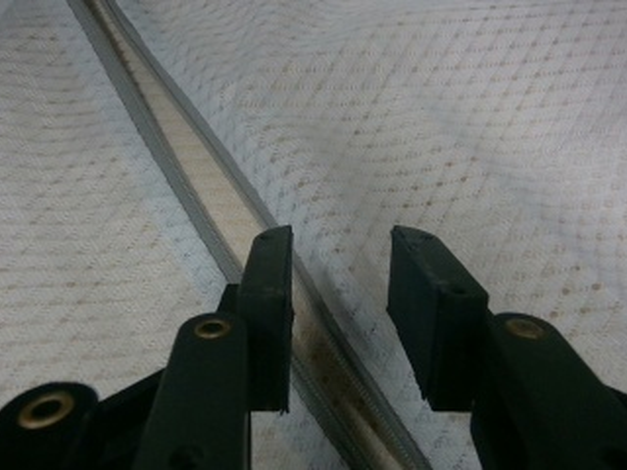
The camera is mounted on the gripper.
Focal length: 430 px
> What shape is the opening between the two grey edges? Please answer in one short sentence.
It is a long, narrow strip that tapers toward the top left.
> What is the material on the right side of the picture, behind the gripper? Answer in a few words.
White fabric with small holes
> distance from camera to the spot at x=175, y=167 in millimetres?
146 mm
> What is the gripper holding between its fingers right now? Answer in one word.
Nothing
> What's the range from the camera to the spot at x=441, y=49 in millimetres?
154 mm
